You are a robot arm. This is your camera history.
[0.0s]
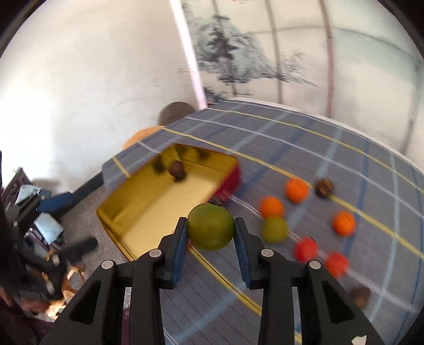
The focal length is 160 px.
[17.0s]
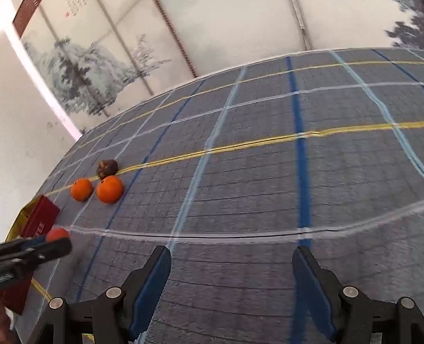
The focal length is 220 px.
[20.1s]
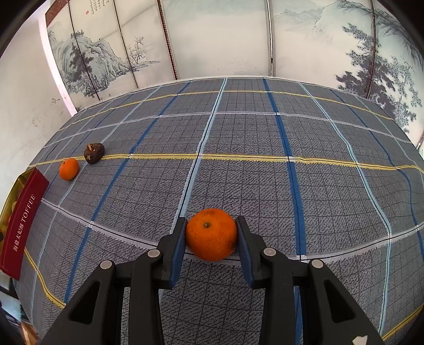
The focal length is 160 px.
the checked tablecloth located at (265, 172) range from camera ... 15.7 centimeters
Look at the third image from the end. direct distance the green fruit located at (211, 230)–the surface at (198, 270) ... 12.9 centimeters
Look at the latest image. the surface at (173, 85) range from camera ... 41.4 centimeters
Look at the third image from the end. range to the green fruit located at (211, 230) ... 10.1 centimeters
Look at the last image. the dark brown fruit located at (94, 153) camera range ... 20.8 centimeters
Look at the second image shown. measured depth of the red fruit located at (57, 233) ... 17.3 centimeters
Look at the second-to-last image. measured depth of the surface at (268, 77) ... 35.2 centimeters
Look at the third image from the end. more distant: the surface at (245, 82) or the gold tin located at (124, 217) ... The surface at (245, 82)
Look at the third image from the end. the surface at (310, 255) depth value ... 15.6 centimeters
